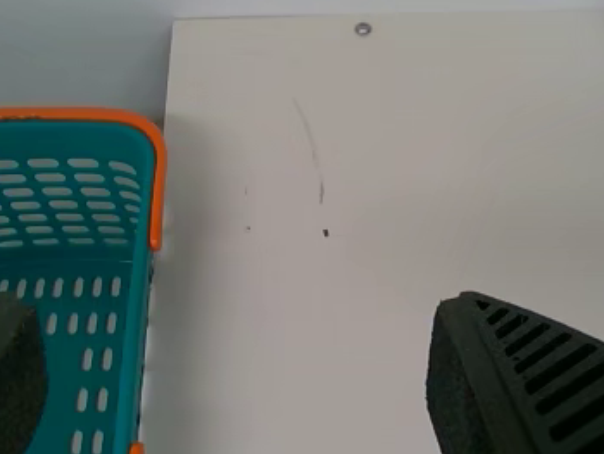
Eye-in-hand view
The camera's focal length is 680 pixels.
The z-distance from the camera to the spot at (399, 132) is twenty-two inches.
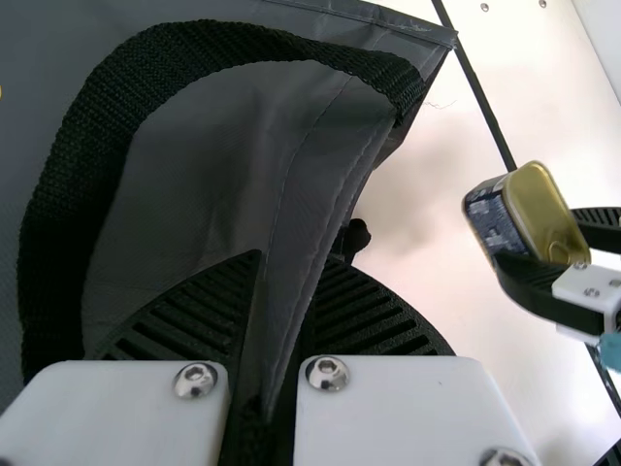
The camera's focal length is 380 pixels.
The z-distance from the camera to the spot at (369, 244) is fifteen inches.
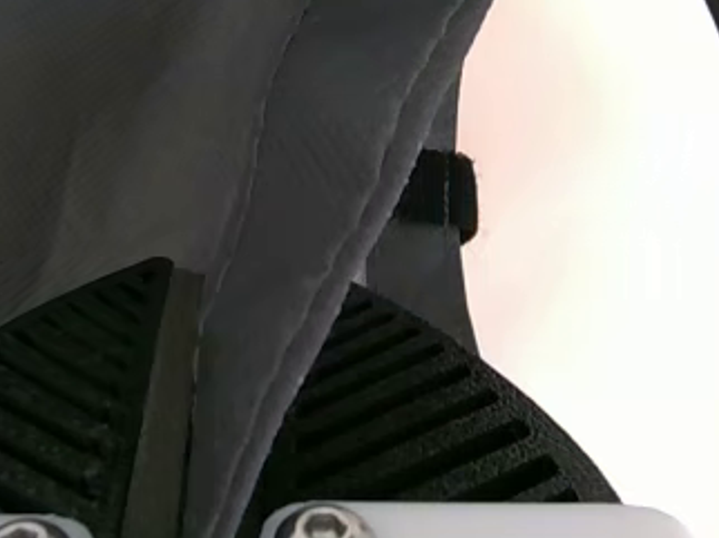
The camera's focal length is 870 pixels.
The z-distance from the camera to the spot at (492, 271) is fifteen inches.
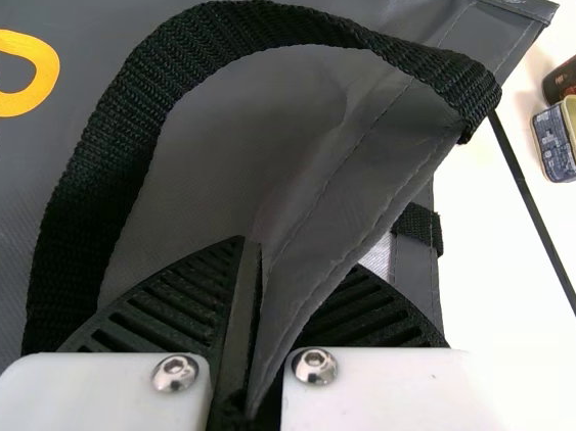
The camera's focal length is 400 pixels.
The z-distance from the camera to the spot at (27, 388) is three inches.
